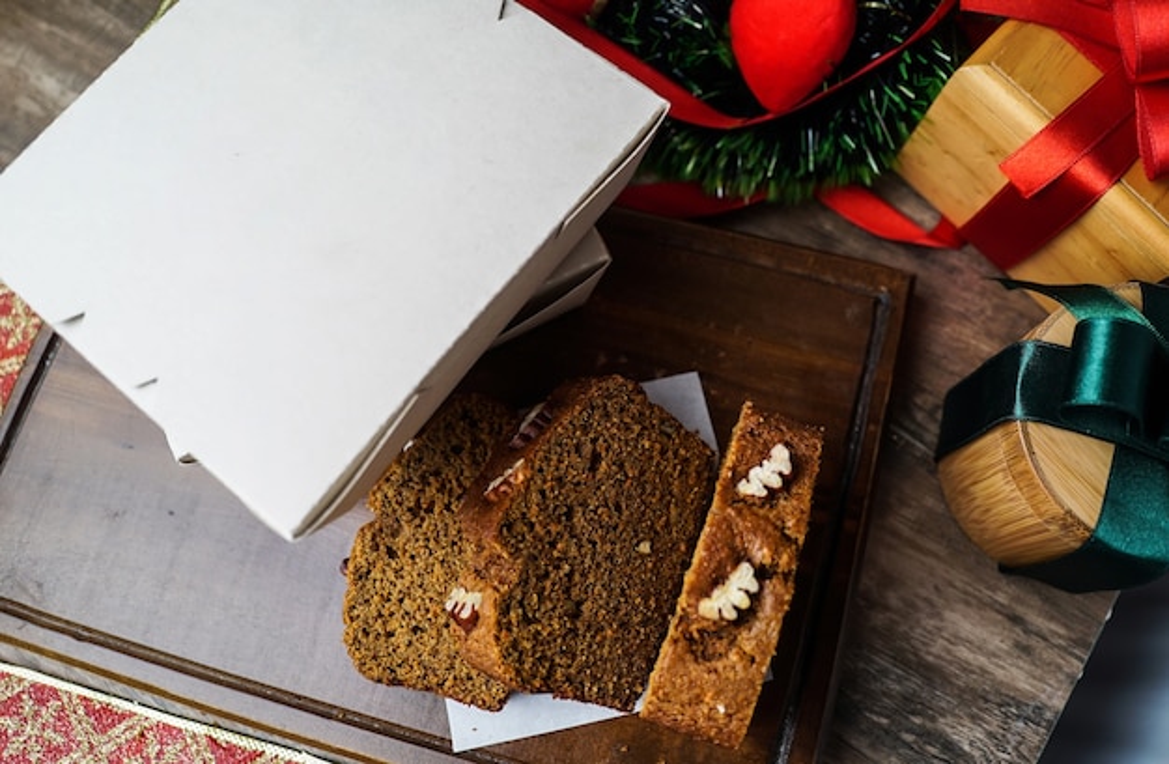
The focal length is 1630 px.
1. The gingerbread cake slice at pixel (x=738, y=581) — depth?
Approx. 46.1 cm
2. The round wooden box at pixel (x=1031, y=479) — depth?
Approx. 46.3 cm
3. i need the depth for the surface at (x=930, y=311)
Approx. 54.9 cm
